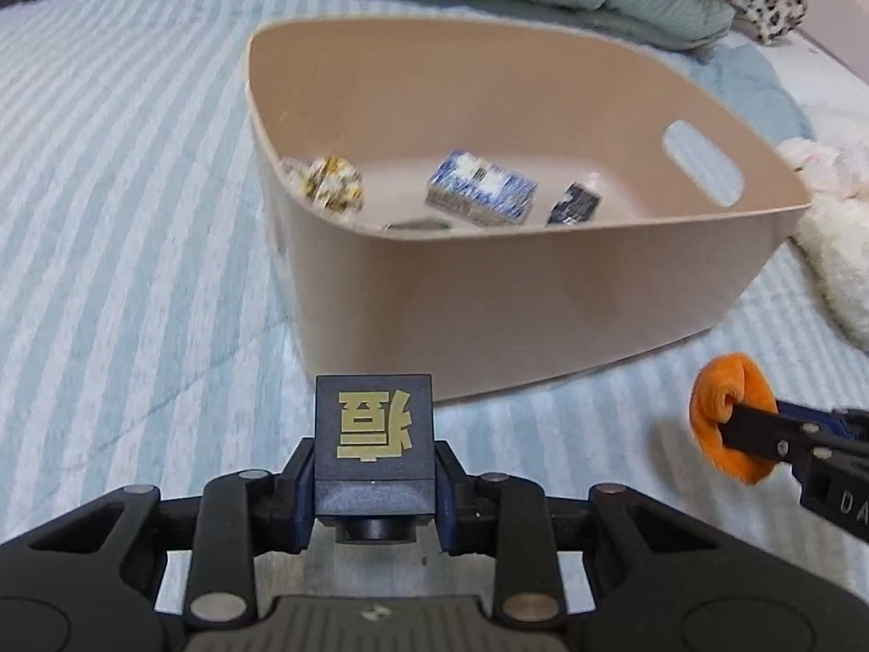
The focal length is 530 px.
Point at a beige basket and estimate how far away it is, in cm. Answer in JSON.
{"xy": [517, 302], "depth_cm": 18.2}
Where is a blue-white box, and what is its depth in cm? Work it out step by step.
Location: (482, 195)
Edge pixels: (434, 173), (528, 212)
Span in pixels = √((528 - 434)² + (212 - 173)²) = 102 px
True span ≈ 6.4 cm
Depth = focal length · true span / span in pixels = 530 · 6.4 / 102 = 33.3 cm
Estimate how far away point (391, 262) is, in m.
0.152
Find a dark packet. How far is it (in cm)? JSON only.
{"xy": [574, 205], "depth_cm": 32.4}
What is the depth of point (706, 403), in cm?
17.0
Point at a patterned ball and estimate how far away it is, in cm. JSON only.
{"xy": [334, 184], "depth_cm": 31.6}
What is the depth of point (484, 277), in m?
0.164
